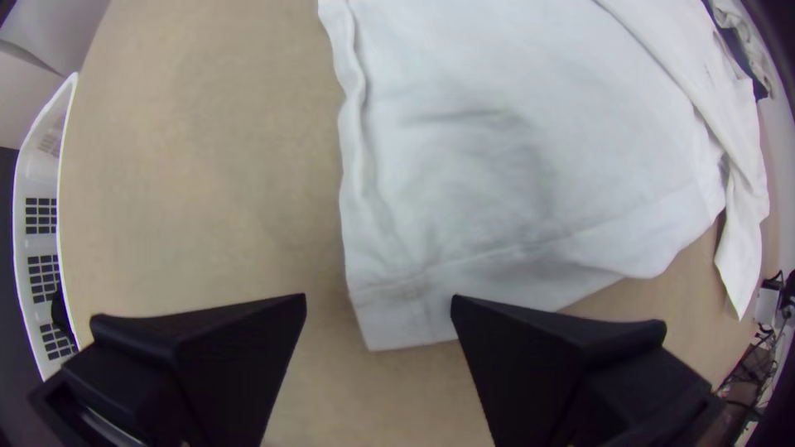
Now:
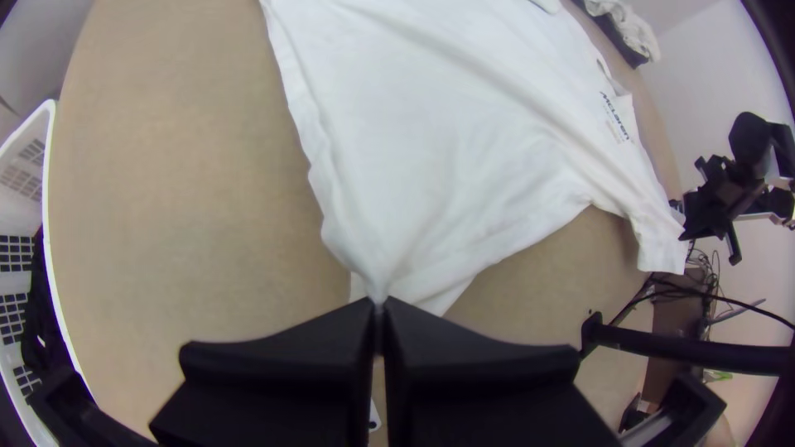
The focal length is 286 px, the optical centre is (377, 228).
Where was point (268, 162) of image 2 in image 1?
[284, 189]
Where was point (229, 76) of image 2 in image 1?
[247, 42]
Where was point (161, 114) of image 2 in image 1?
[158, 99]
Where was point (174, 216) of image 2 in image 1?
[160, 247]
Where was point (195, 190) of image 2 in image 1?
[183, 217]
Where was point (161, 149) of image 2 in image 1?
[152, 149]
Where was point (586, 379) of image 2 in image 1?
out of view
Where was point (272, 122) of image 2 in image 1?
[298, 119]
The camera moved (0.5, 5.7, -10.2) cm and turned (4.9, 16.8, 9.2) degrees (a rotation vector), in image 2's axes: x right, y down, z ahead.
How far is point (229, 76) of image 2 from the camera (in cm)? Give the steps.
Same point in image 1: (247, 42)
Lens distortion: too large to triangulate
Estimated depth ≈ 21.5 cm
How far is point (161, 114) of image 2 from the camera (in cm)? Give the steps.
Same point in image 1: (158, 99)
Lens distortion: too large to triangulate
Estimated depth ≈ 19.7 cm
